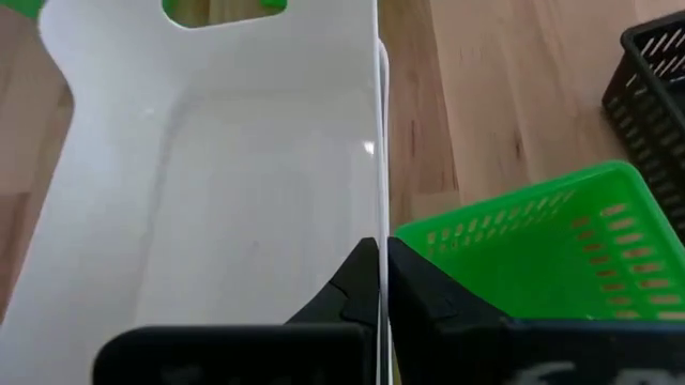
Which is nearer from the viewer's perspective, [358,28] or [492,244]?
[358,28]

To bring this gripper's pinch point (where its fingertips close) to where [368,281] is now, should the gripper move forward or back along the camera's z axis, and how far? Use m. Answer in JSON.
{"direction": "back", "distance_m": 0.035}

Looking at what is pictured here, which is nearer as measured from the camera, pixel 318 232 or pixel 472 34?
pixel 318 232

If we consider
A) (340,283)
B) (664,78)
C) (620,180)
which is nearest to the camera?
(340,283)

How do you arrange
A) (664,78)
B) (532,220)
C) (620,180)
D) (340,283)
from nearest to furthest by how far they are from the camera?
(340,283)
(620,180)
(532,220)
(664,78)

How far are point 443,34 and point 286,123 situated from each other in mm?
140

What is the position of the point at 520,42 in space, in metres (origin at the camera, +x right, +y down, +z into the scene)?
(0.120, -0.105, 0.238)

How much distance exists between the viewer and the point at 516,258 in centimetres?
19.9

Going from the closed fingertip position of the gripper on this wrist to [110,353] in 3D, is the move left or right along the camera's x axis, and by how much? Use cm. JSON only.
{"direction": "left", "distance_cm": 3.4}

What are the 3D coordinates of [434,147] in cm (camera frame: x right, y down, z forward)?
(5.6, -3.1, 22.6)

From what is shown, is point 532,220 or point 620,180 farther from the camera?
point 532,220

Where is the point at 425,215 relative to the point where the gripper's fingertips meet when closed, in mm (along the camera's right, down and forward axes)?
(38, -5, 105)

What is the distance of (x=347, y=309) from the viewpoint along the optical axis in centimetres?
6.2

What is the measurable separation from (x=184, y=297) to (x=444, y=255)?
0.464 ft

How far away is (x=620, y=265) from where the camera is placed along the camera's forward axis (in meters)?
0.173

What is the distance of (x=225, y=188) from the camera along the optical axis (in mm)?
183

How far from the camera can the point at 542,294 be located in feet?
0.629

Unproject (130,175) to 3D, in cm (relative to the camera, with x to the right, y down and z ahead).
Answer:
(-11.5, -0.9, 18.2)

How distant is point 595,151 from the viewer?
211 millimetres

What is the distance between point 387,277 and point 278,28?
0.475 feet

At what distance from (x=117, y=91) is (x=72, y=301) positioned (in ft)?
0.345

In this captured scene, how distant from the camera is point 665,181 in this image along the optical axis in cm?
18.7

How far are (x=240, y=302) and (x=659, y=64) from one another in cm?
26.8

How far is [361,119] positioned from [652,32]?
0.155 metres

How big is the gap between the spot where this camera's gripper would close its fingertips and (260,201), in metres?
0.091

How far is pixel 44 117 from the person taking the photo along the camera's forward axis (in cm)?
27.5

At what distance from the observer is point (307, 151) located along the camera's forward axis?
18.6 cm
